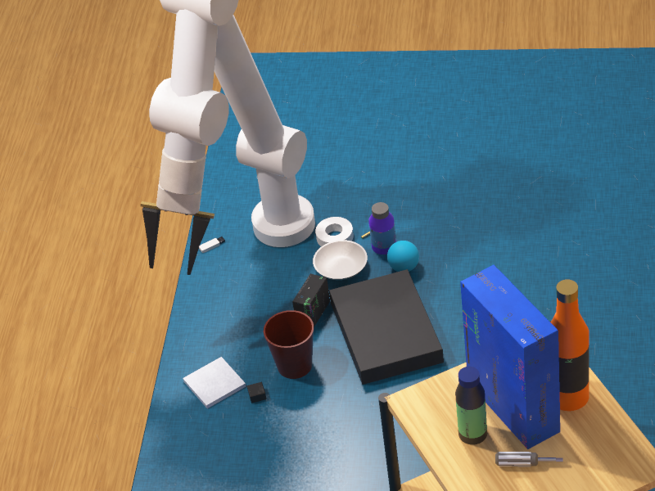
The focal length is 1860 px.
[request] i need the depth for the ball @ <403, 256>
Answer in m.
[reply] The depth is 3.25 m.
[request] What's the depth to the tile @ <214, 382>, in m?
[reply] 3.14 m.
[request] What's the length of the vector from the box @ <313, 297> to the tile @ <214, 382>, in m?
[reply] It's about 0.22 m.
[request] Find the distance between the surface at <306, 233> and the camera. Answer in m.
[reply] Its depth is about 3.36 m.
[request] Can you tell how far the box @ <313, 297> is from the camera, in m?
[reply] 3.18 m.
